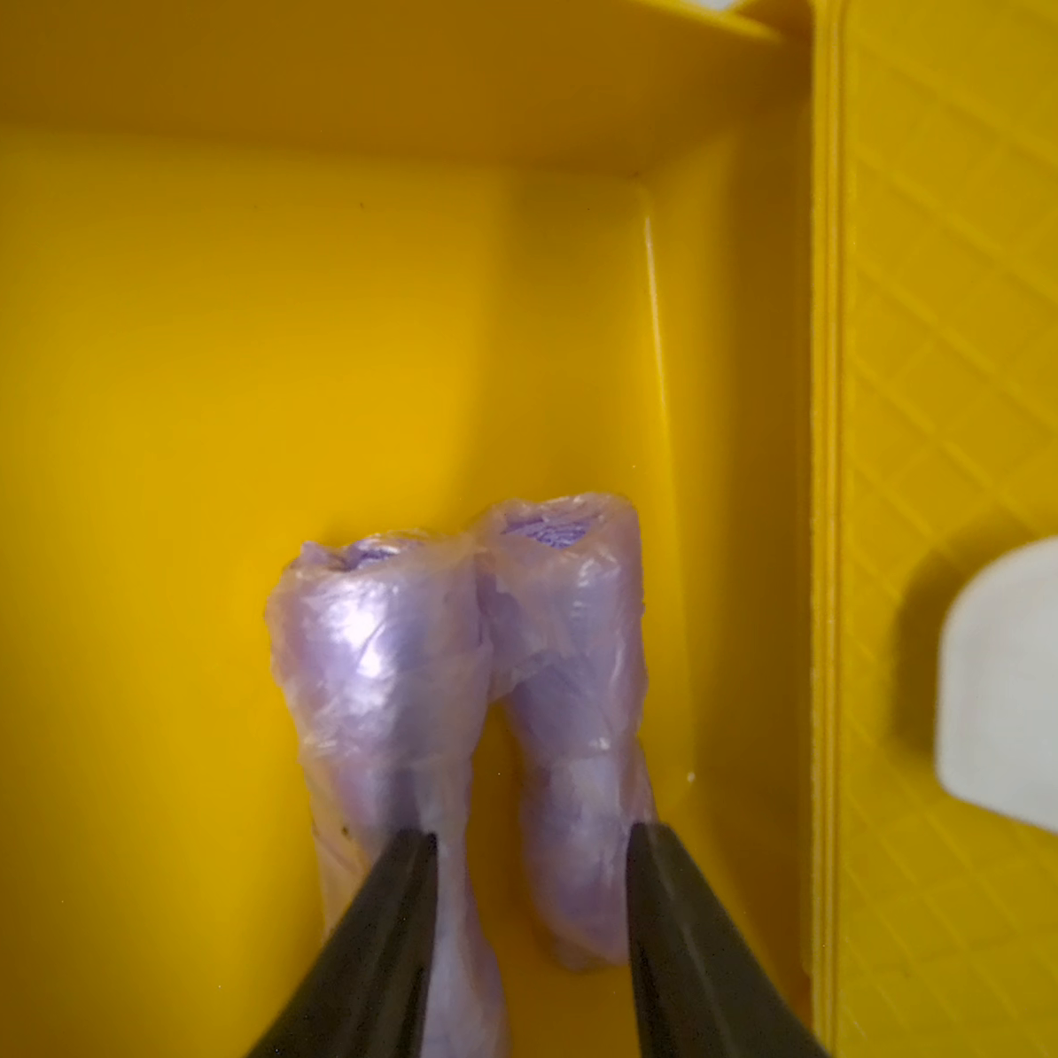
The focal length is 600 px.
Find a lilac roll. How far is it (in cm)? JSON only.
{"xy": [556, 551], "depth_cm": 11.6}
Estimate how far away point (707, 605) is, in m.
0.163
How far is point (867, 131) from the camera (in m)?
0.082
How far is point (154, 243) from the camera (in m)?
0.097
